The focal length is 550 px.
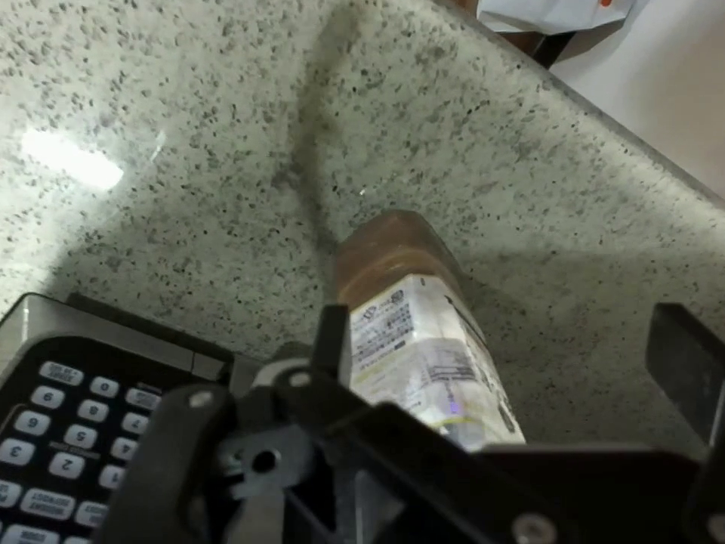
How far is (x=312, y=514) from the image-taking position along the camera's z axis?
10.9cm

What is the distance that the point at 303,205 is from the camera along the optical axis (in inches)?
12.35

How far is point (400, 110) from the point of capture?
28.9 centimetres

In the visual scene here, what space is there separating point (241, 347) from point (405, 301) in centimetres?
16.4

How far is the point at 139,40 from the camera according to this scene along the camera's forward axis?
26.4 cm

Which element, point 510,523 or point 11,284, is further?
point 11,284

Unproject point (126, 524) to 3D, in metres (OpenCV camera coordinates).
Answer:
(-0.033, 0.036, 0.080)

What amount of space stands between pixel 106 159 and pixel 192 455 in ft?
0.789

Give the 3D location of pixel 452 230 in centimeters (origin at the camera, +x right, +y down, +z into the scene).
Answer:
(5.4, -2.5, 32.9)

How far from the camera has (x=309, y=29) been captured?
0.871 feet

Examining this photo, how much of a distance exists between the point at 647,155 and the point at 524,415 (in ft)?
0.693

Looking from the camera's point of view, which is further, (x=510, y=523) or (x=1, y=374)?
(x=1, y=374)

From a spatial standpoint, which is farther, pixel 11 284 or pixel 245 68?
pixel 11 284

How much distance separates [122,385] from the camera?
27.5cm

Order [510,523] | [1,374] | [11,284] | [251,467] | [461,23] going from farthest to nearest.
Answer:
[11,284] > [461,23] > [1,374] > [251,467] > [510,523]

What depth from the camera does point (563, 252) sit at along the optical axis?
34.3 centimetres

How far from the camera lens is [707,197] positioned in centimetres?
33.2

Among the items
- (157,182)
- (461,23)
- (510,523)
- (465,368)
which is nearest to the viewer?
(510,523)

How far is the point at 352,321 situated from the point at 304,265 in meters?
0.094

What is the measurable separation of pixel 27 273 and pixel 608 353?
0.376 metres

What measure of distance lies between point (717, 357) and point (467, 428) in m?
0.077

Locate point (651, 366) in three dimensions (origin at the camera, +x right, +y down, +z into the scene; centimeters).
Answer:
(8.4, 2.8, 15.7)

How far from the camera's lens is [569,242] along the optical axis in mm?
340
